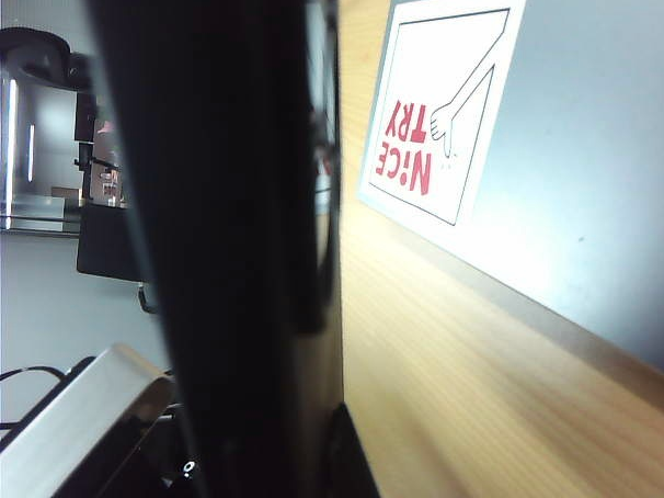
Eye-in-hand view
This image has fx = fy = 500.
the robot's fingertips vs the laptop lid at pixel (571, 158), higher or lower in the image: lower
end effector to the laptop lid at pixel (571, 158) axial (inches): 2.8
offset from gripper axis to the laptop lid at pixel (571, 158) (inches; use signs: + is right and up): 2.7, 1.0
